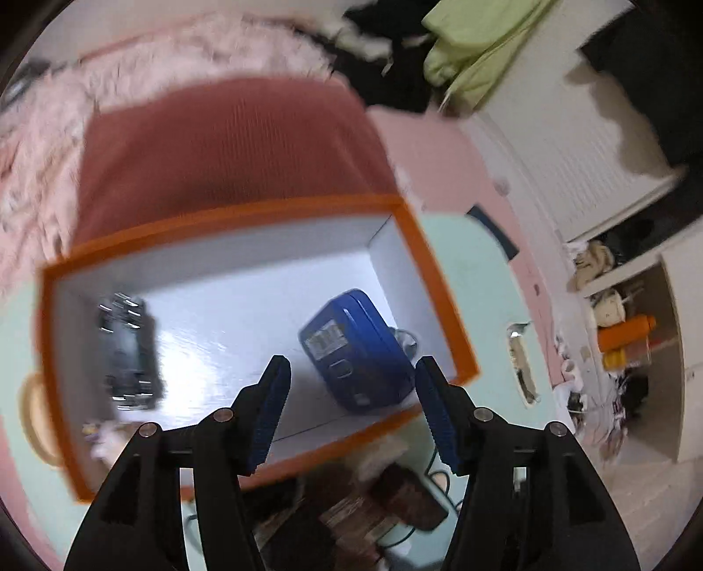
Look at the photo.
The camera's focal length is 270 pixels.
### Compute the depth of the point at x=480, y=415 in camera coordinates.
6.8 centimeters.

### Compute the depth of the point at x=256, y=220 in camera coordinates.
13.7 centimeters.

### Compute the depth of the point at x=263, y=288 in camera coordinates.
17.6 centimeters.

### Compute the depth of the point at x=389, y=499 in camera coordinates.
13.2 centimeters.

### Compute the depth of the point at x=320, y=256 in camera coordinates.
19.7 centimeters.

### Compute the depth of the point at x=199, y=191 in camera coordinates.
16.2 centimeters.

